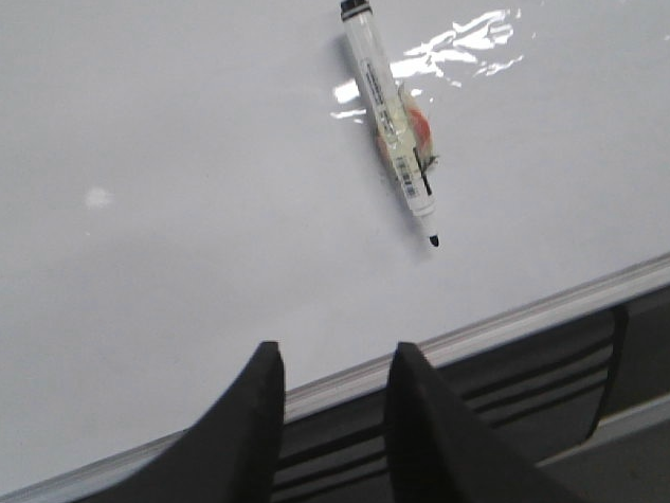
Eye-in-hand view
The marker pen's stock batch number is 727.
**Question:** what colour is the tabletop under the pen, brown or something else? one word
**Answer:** White.

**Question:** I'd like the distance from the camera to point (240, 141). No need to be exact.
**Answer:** 29 centimetres.

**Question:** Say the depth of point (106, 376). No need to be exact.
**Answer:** 33 centimetres.

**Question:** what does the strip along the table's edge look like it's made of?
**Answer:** It looks like metal.

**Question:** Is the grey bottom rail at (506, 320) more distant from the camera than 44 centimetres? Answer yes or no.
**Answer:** No.

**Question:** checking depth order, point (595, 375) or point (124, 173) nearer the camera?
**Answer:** Point (124, 173).

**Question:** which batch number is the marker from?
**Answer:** Batch 727.

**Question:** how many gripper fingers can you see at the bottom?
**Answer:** There are two gripper fingers.

